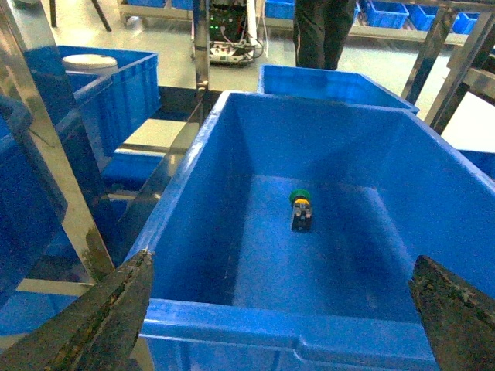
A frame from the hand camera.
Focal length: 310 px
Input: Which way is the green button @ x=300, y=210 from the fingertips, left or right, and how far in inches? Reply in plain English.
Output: The TCP must translate sideways to align with the green button @ x=300, y=210, by 2.5 in right.
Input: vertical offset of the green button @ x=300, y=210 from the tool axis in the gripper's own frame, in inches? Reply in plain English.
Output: For the arm to point straight at the green button @ x=300, y=210, its up/down shift in the gripper's own frame is 8.4 in down.
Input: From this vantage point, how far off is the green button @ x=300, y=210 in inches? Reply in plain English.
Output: Seen from the camera, the green button @ x=300, y=210 lies at a depth of 20.1 in.
